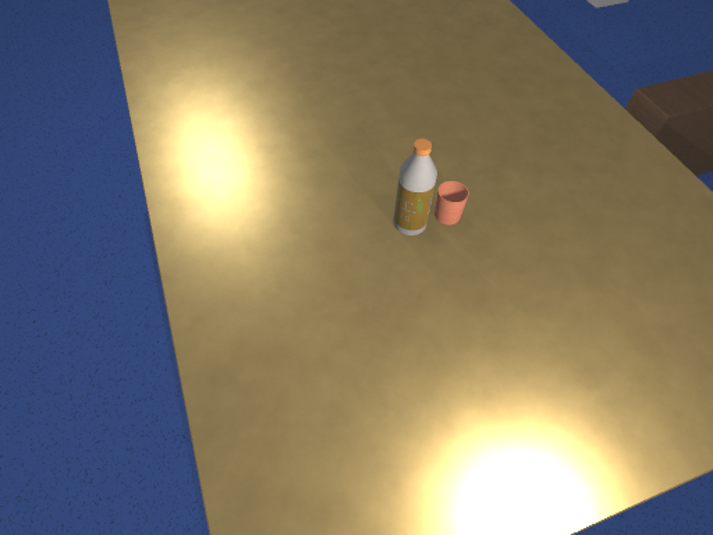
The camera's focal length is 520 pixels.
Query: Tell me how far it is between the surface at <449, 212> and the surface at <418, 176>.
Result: 13.8 cm
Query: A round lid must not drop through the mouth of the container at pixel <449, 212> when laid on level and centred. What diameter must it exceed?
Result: 5.6 cm
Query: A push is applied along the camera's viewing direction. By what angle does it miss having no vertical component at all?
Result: 54 deg
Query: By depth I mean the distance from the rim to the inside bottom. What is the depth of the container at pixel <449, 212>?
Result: 6.3 cm
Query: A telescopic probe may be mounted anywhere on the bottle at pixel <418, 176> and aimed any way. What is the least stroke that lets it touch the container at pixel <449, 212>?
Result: 1.8 cm
